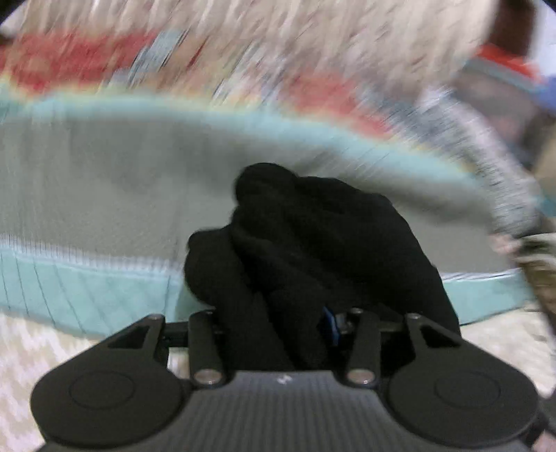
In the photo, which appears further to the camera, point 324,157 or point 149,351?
point 324,157

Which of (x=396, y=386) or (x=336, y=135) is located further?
(x=336, y=135)

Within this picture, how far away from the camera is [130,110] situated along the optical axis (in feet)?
0.947

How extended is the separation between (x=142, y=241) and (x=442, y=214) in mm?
482

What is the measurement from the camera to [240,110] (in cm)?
34.6

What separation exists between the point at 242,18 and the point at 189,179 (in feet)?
2.744

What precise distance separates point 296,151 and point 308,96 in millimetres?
272

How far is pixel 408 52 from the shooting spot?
0.848m

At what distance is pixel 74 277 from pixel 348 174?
0.371 meters

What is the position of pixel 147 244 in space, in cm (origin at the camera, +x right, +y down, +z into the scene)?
(-14.5, 0.7, 24.8)

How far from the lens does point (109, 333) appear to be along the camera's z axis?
16.9cm

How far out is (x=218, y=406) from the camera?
50mm

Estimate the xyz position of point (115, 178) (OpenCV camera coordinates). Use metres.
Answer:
(-0.223, -0.079, 0.282)

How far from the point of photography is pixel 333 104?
51.0cm

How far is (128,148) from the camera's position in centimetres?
28.9

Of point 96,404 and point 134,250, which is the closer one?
point 96,404

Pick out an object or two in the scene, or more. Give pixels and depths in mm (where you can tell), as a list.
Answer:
- grey panel [104, 181]: 275 mm
- black pants [313, 243]
- cream zigzag fabric [35, 348]
- red patterned band [70, 56]

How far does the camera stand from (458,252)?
37.1cm
